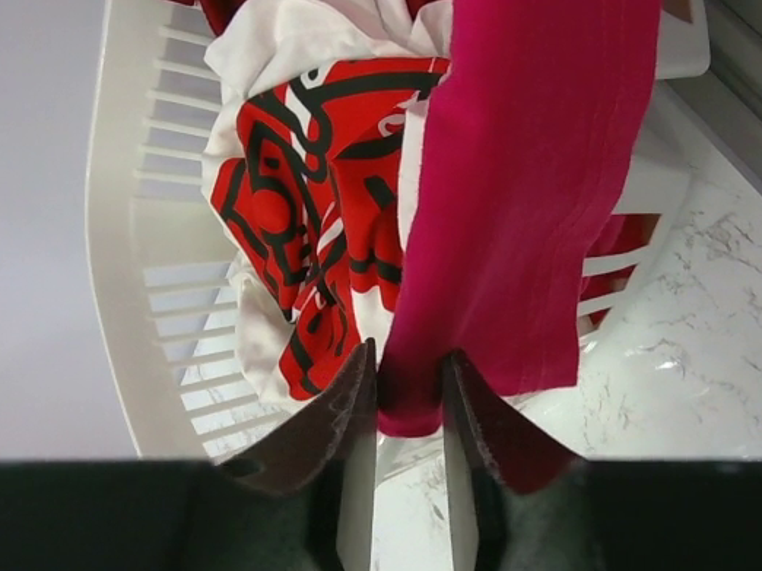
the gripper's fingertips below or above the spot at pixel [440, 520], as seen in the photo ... above
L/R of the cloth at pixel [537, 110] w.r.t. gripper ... right
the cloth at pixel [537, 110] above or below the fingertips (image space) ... above
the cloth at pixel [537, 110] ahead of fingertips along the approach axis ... 23mm
